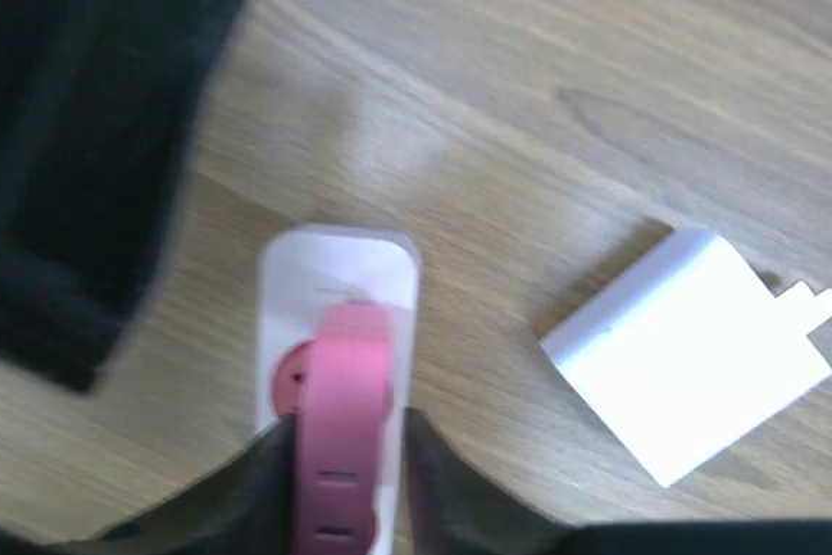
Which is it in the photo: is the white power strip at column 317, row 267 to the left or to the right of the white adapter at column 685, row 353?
left
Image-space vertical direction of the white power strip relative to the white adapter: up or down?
up
